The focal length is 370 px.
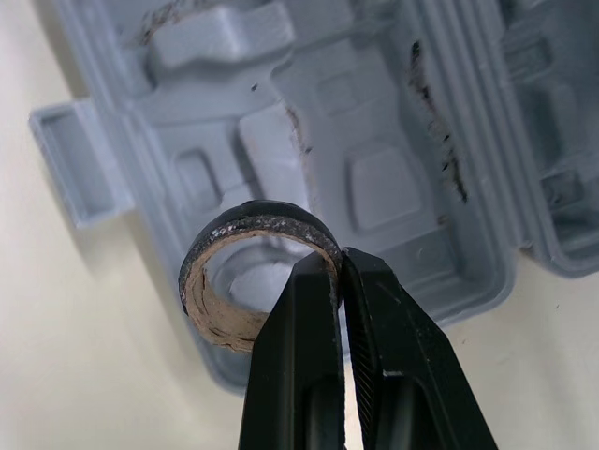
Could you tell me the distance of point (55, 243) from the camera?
0.472ft

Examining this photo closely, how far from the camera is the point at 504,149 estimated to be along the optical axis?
0.401 feet

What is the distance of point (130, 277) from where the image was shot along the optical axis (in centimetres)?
14.4

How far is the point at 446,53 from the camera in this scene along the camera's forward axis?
11.9 centimetres

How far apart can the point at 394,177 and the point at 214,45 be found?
0.077 m

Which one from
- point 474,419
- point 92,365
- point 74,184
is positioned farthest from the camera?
point 92,365

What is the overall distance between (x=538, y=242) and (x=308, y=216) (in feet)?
0.296

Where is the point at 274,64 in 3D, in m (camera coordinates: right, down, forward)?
(-0.009, -0.056, 0.123)

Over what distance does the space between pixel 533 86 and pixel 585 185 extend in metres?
0.041

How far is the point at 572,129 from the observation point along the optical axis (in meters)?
0.131

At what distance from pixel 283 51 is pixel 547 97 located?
94 mm

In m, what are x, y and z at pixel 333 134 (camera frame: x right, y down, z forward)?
(0.011, -0.033, 0.130)

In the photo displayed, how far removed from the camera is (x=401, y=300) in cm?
7.2

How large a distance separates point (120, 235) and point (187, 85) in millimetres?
64

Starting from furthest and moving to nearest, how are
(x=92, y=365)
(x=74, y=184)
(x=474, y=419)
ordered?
(x=92, y=365) > (x=74, y=184) > (x=474, y=419)

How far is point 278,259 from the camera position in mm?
127

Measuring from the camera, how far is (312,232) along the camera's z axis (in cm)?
8.3

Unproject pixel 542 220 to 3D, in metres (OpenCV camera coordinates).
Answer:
(0.081, -0.003, 0.123)

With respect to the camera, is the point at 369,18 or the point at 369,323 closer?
the point at 369,323

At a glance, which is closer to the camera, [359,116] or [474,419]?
[474,419]

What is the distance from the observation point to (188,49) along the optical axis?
12.0cm

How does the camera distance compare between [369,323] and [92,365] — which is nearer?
[369,323]

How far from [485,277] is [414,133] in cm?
5.8
